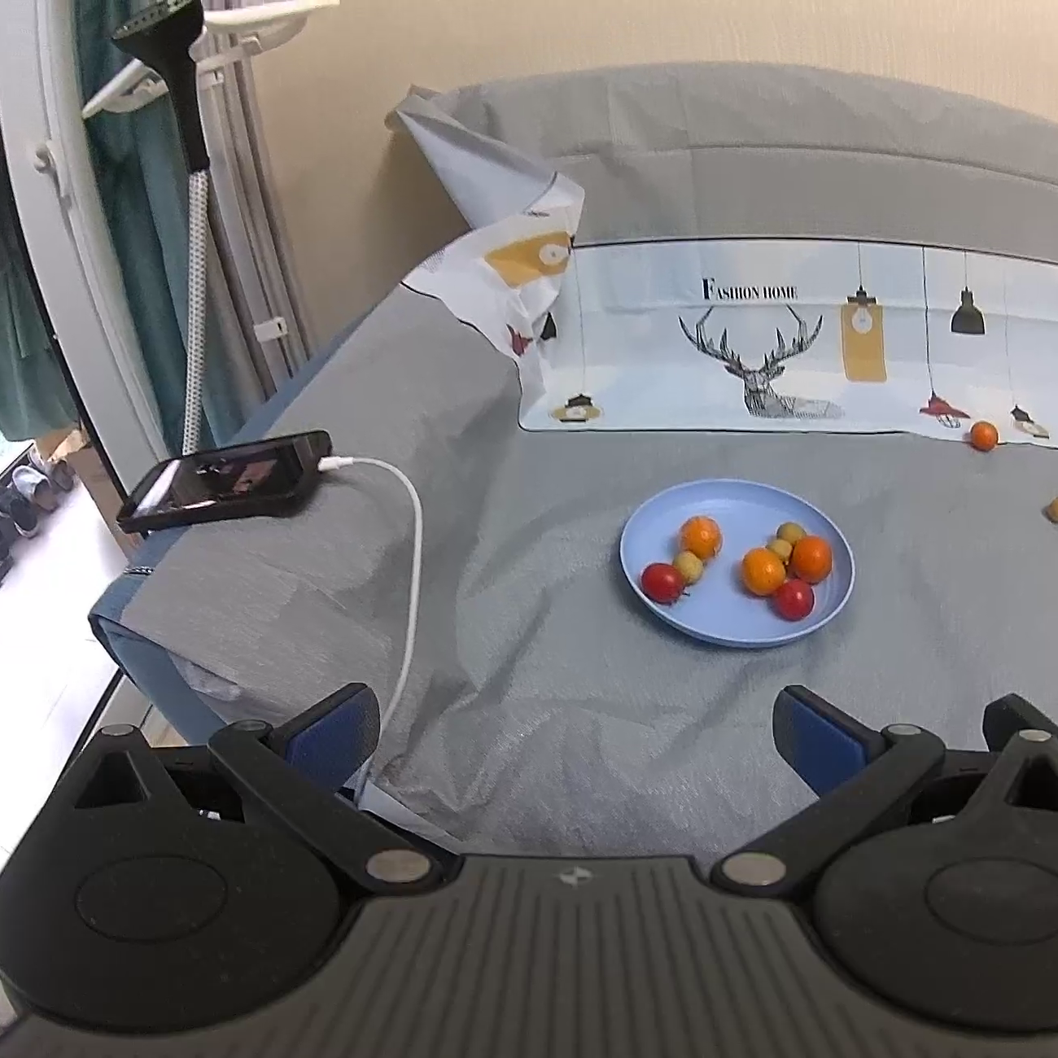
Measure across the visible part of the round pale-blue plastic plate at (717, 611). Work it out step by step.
Physical size ≈ 19.8 cm
Edge pixels: (619, 547), (854, 579)
Size in pixels = √((854 − 619)² + (579 − 547)²) = 237 px
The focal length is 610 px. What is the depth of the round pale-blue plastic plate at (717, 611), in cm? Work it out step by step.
Depth = focal length × physical size / size in pixels = 610 × 19.8 / 237 = 51.0 cm
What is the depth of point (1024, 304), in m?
0.643
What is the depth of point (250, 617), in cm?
28.1
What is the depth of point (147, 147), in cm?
55.1
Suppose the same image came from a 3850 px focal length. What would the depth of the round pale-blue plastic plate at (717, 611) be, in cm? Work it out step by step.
Depth = focal length × physical size / size in pixels = 3850 × 19.8 / 237 = 321.6 cm
